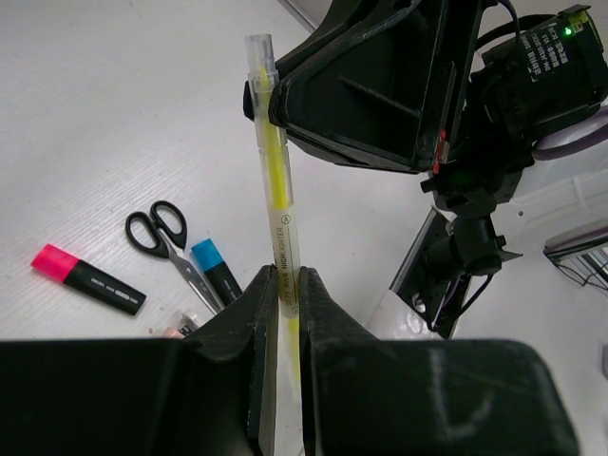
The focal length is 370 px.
**Question:** Depth to the spot at pixel (69, 318), please. Measure in centimetres.
**Answer:** About 34.8 cm.

**Question:** Work out how far the spot at pixel (299, 177) is from the camera's viewpoint. Measure in centimetres.
**Answer:** About 54.6 cm.

**Question:** For this image, determine the depth of the spot at pixel (453, 135). Measure in centimetres.
**Answer:** About 17.4 cm.

**Question:** 20 cm — is the spot at pixel (572, 137) closer than that to the camera?
**Answer:** No.

